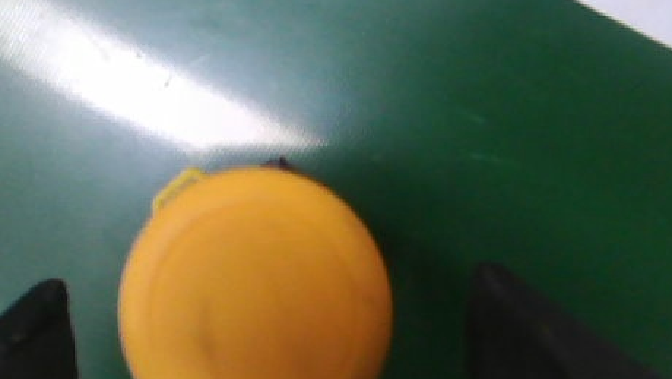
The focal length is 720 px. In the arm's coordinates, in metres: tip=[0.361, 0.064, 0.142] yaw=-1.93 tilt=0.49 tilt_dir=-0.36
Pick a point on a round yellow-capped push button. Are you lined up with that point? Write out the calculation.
Round yellow-capped push button: pixel (256, 308)
Spot straight below the gripper: (283, 329)
Offset right in the picture ≈ -0.004 m
Offset up in the picture ≈ 0.005 m
Picture right, in the arm's axes = (cos(yaw), sin(yaw)) = (cos(-1.93), sin(-1.93)) = (-0.352, -0.936)
Picture up, in the arm's axes = (-sin(yaw), cos(yaw)) = (0.936, -0.352)
Move = offset right * picture right + offset up * picture up = -0.004 * (-0.352, -0.936) + 0.005 * (0.936, -0.352) = (0.006, 0.002) m
New position = tip + move = (0.361, 0.064) + (0.006, 0.002) = (0.367, 0.066) m
Length of the move = sqrt(0.006^2 + 0.002^2) = 0.006 m
Lined up (within 0.02 m)? 0.006 < 0.02, so yes
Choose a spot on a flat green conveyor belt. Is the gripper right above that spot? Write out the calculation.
Flat green conveyor belt: pixel (488, 119)
Spot straight below the gripper: (283, 329)
Offset right in the picture ≈ 0.051 m
Offset up in the picture ≈ 0.041 m
Picture right, in the arm's axes = (cos(yaw), sin(yaw)) = (cos(-1.93), sin(-1.93)) = (-0.352, -0.936)
Picture up, in the arm's axes = (-sin(yaw), cos(yaw)) = (0.936, -0.352)
Move = offset right * picture right + offset up * picture up = 0.051 * (-0.352, -0.936) + 0.041 * (0.936, -0.352) = (0.020, -0.062) m
New position = tip + move = (0.361, 0.064) + (0.020, -0.062) = (0.381, 0.002) m
Length of the move = sqrt(0.020^2 + (-0.062)^2) = 0.065 m
Lined up (within 0.02 m)? 0.065 >= 0.02, so no
